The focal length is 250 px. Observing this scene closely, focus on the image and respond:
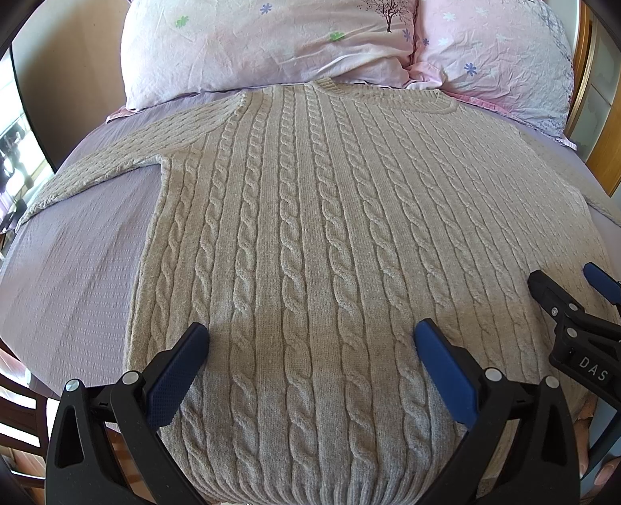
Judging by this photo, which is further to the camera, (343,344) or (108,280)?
(108,280)

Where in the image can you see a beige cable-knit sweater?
(313,234)

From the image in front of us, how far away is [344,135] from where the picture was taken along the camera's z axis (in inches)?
8.18

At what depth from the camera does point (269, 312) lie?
0.379 feet

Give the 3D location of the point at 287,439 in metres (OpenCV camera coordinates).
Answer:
(-0.010, 0.079, 0.082)

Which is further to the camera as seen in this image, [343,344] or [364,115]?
[364,115]

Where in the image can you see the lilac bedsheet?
(73, 265)

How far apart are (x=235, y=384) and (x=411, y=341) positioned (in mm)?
84

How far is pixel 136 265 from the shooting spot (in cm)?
13.8

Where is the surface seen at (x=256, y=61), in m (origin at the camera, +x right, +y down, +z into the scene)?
(-0.079, -0.279, 0.274)

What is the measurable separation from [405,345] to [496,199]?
0.513ft

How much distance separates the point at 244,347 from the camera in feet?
0.34

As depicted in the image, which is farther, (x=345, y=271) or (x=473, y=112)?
(x=473, y=112)

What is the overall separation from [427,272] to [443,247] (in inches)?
0.92

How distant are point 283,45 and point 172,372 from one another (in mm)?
386

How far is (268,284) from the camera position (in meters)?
0.12

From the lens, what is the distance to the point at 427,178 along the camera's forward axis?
174 millimetres

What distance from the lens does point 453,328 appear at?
10.7cm

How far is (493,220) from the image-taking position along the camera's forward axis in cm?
15.0

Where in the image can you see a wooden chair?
(17, 425)
